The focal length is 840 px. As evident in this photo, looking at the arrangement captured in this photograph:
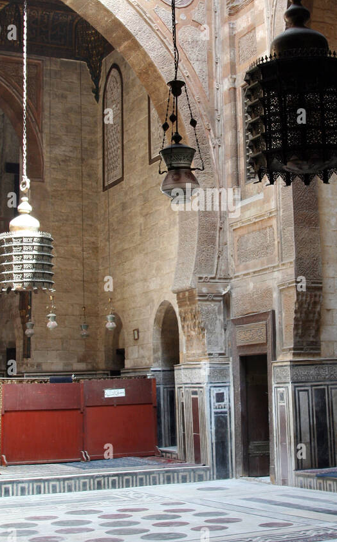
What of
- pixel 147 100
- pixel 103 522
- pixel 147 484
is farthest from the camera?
pixel 147 100

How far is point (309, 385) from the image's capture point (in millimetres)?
7552

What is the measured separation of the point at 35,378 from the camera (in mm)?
10335

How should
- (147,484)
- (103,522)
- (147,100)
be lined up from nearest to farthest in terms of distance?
(103,522) < (147,484) < (147,100)

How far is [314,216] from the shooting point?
7.63m

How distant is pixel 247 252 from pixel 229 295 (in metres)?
0.52

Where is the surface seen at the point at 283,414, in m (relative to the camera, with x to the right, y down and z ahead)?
(1.03, 1.27, 7.57)

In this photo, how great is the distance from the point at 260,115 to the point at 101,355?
8724 mm

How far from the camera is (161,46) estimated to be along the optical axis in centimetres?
871

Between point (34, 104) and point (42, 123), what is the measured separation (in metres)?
0.32

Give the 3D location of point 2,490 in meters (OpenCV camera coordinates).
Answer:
(-1.46, 1.93, 7.61)

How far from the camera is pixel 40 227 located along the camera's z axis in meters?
12.7

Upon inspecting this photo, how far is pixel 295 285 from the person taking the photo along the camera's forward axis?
7483 millimetres

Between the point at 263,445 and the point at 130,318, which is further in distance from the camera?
the point at 130,318

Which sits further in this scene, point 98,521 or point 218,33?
point 218,33

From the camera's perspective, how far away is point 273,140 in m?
4.31

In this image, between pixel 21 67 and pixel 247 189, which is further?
pixel 21 67

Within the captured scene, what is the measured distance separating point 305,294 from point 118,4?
3574mm

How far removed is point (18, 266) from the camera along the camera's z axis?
8.27 m

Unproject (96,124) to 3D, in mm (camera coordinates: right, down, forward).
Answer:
(-1133, -2318, 13288)

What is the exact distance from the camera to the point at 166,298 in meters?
10.8

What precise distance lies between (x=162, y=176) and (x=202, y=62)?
2320 millimetres

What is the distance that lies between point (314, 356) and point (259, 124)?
3680 mm
